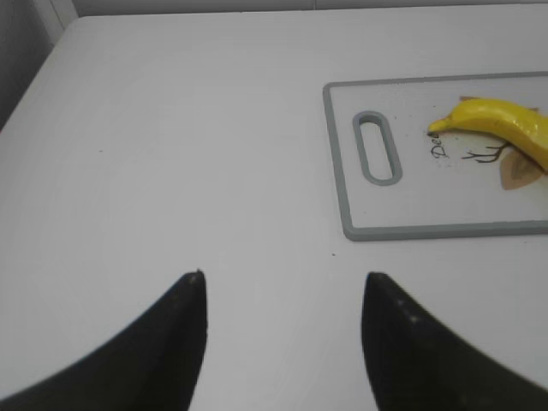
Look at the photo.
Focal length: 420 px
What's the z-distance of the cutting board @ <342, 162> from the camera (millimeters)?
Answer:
The camera sees the cutting board @ <342, 162> at a depth of 442 millimeters.
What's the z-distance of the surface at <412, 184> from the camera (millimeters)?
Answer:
The camera sees the surface at <412, 184> at a depth of 419 millimeters.
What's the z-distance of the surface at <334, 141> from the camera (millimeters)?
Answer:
The camera sees the surface at <334, 141> at a depth of 462 millimeters.
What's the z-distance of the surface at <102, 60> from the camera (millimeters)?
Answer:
The camera sees the surface at <102, 60> at a depth of 585 millimeters.
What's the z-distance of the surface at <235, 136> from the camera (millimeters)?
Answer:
The camera sees the surface at <235, 136> at a depth of 480 millimeters.
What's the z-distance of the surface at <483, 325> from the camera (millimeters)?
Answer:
The camera sees the surface at <483, 325> at a depth of 336 millimeters.
